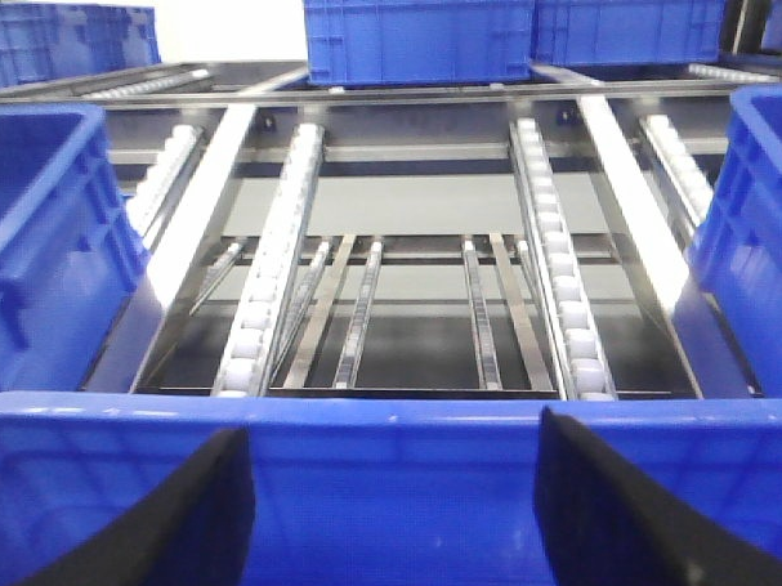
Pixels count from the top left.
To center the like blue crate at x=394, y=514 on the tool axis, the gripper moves 0.3 centimeters to the right and 15.8 centimeters down.
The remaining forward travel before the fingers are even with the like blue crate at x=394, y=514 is 17.9 centimeters.
